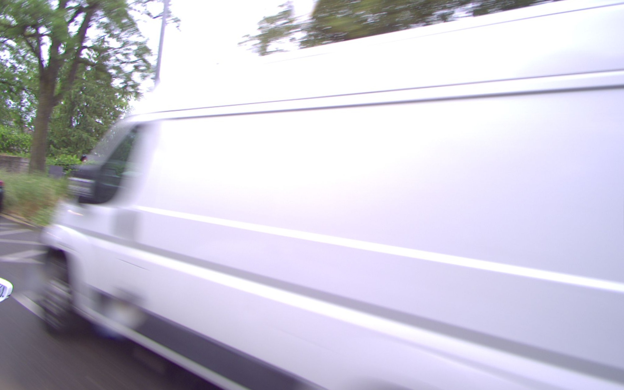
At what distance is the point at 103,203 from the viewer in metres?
2.77

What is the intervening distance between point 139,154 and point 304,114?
144 centimetres

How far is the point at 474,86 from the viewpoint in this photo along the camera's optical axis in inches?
48.4

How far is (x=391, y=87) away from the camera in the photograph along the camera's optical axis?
148cm

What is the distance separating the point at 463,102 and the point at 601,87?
45 centimetres

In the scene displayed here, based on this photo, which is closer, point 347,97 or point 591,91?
point 591,91

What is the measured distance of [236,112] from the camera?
2.09 m

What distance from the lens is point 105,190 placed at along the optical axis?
2.77 m

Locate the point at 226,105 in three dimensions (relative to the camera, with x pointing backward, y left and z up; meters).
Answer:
(-2.15, 0.58, 0.63)

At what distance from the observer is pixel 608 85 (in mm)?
1072

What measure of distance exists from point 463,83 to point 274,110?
1059 millimetres

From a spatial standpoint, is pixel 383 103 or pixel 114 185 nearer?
pixel 383 103

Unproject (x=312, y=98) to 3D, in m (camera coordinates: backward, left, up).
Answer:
(-1.78, 0.00, 0.56)

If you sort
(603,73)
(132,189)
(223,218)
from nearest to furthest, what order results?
(603,73) → (223,218) → (132,189)

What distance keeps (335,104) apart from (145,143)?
1.65 m

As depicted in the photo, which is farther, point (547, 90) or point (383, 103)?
point (383, 103)

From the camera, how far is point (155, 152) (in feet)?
7.99

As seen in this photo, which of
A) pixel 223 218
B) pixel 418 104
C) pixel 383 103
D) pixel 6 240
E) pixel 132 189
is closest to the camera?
pixel 418 104

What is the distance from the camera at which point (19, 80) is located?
65.1 ft

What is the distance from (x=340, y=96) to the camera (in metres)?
1.66

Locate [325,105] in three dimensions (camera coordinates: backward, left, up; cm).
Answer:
(-170, -6, 50)

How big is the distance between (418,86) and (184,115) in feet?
5.57

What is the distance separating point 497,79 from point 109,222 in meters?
2.81
